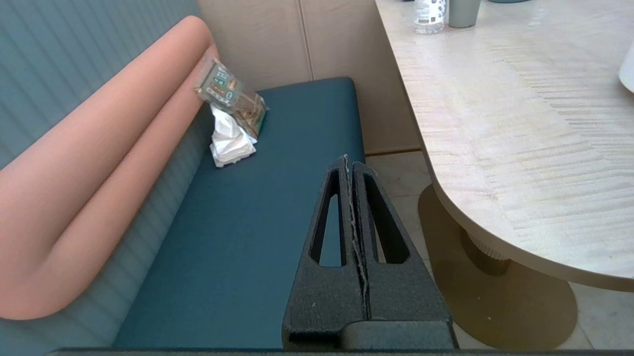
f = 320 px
Input: Depth to the spot at (114,227), please.
Output: Approx. 0.64 meters
Input: What distance is the spot at (421,240) from the camera at?
Output: Approx. 1.30 meters
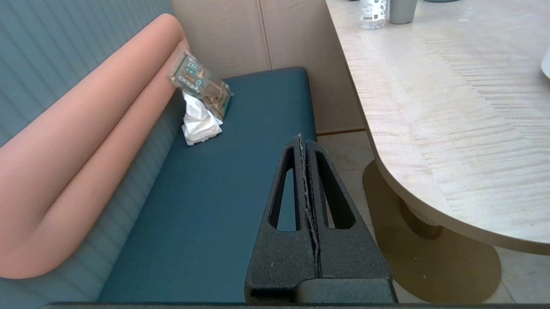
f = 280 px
Input: Depth to the spot at (92,245), please.
Output: Approx. 0.67 meters
Input: What distance is the spot at (533,148) from the camera at?
Output: Approx. 0.36 meters
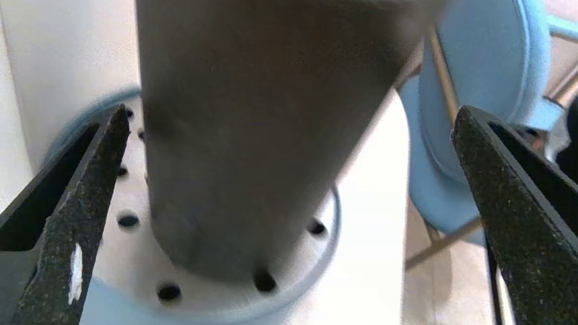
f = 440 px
Input: Depth to the spot at (154,177), please.
Output: Approx. 0.14 meters
Input: What distance is the spot at (280,145) from the camera at?
Output: Approx. 0.11 meters
